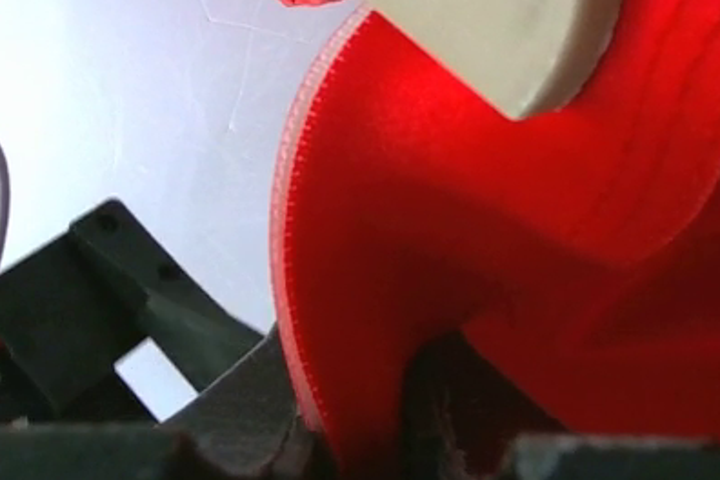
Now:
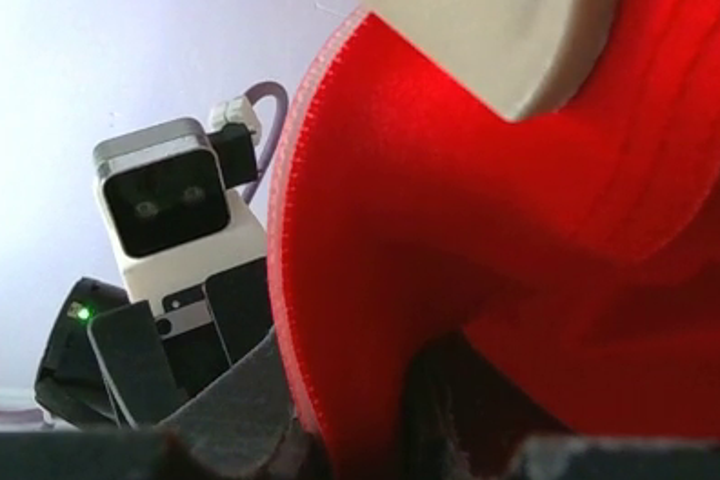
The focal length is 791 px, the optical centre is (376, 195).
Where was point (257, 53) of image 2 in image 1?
[154, 74]
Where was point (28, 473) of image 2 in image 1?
on the gripper
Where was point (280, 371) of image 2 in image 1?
on the gripper
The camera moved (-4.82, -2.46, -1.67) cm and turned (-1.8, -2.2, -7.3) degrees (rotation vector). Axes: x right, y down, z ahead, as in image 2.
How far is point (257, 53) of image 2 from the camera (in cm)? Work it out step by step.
Same point in image 1: (154, 74)
Lens distortion: small
With the camera's turn undone = (154, 74) rotated by (1.8, 2.2, 7.3) degrees = (204, 25)
Disparity in x = 204 - 257 = -53 px
Pixels from centre = 204 - 376 = -172 px
Depth = (focal length · move right - pixels from centre · move ahead) / disparity = (791 · (-4.82) - (-172) · (-1.67)) / (-53) = (-3812.62 - 287.24) / (-53) = -4099.86 / (-53) = 77.4 cm
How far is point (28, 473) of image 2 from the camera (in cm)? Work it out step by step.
Same point in image 1: it moves with the camera, so can't triangulate
Depth by eye ≈ 3.3 cm
